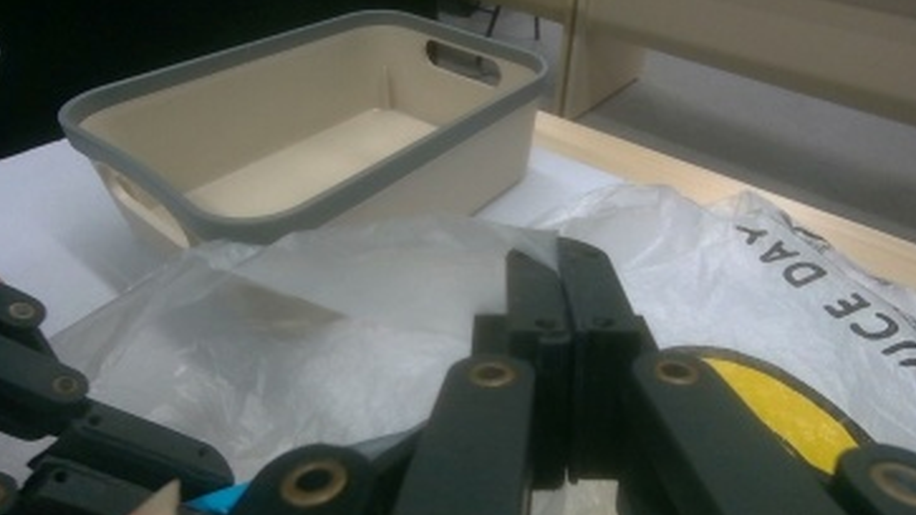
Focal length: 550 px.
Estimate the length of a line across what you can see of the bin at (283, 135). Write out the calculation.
Actual size ≈ 27.4 cm
Edges: (90, 160), (542, 93)
Size in pixels = √((542 − 90)² + (160 − 93)²) = 457 px
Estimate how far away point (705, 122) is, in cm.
205.3
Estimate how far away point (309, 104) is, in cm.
46.0
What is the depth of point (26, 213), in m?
0.389
